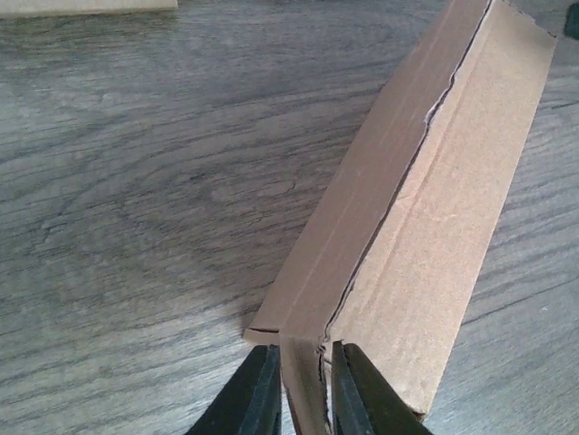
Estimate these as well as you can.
| closer to viewer pixel (70,130) vs pixel (347,102) | pixel (70,130) |
| closer to viewer pixel (485,232) vs pixel (290,180) | pixel (485,232) |
| pixel (155,224) distance to camera (millimetres) | 205 |
| pixel (203,48) distance from viewpoint (millimetres) | 234 |
| pixel (70,130) → pixel (247,304) length (millimetres) | 124 |
| camera range to pixel (247,304) (millimetres) | 208 |
| point-to-point distance pixel (203,48)–pixel (155,224) (millimetres) | 107 |
